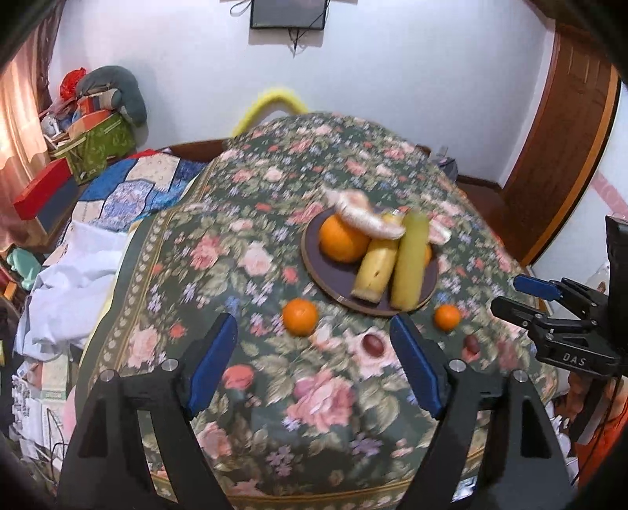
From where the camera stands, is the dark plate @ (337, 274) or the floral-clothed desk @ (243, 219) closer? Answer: The dark plate.
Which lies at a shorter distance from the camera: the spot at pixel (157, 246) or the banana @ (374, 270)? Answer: Pretty sure it's the banana @ (374, 270).
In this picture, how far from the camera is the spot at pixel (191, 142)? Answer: The depth is 802 millimeters.
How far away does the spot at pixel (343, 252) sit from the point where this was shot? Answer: Somewhere near 285 millimeters.
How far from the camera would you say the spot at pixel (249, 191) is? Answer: It's roughly 461 millimeters from the lens.
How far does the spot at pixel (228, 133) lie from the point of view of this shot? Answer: The camera is 1353 millimeters from the spot at pixel (228, 133).
